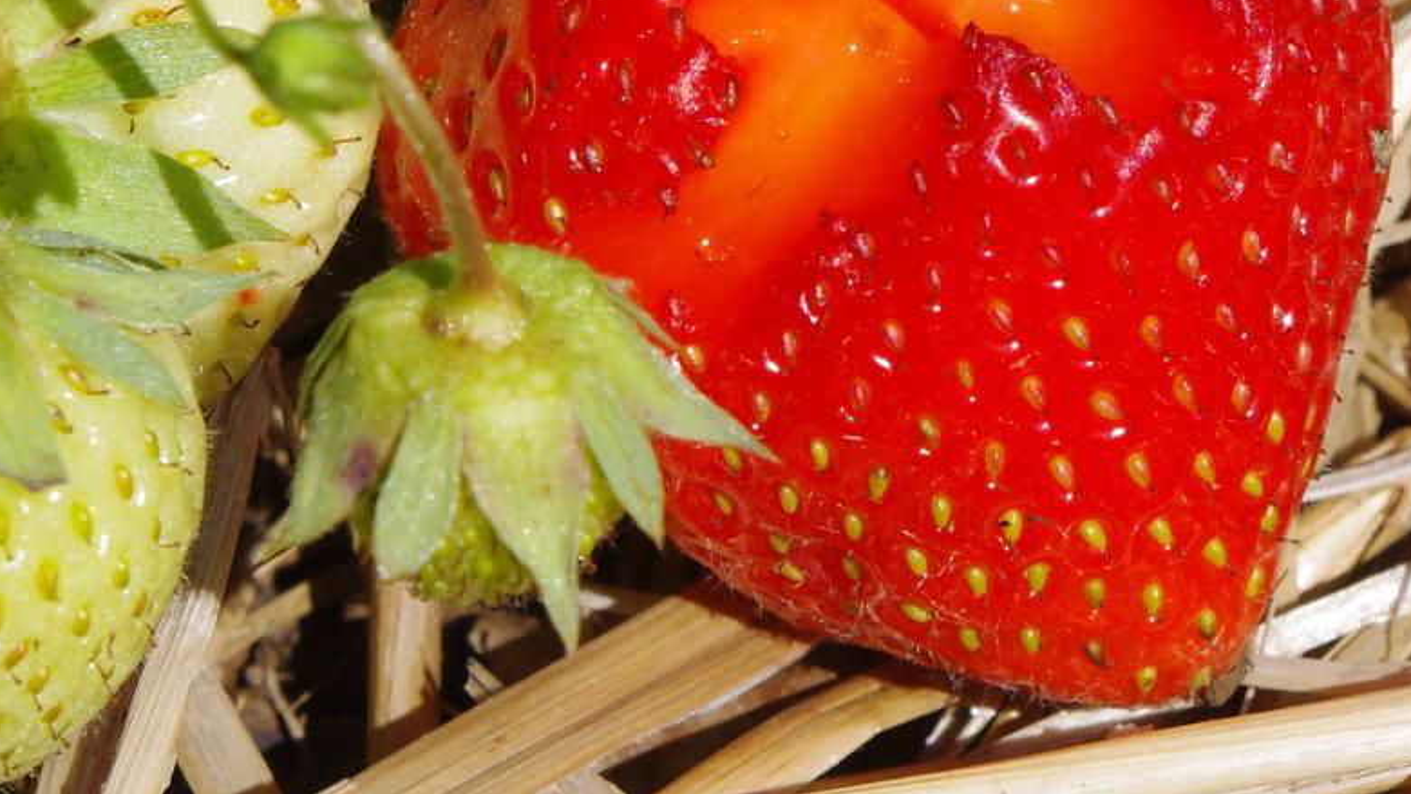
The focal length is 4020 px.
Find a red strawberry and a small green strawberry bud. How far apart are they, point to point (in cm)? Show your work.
Red strawberry: pixel (954, 174), depth ≈ 15.6 cm
Small green strawberry bud: pixel (491, 427), depth ≈ 14.2 cm
Gap in the image plane ≈ 2.0 cm
Depth gap = 15.6 − 14.2 = 1.4 cm
Straight-line distance = √(gap in the image plane² + depth gap²) = √(2.0² + 1.4²) = 2.4 cm
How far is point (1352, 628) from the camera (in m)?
0.180
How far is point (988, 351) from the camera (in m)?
0.155
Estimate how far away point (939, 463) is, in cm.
15.6
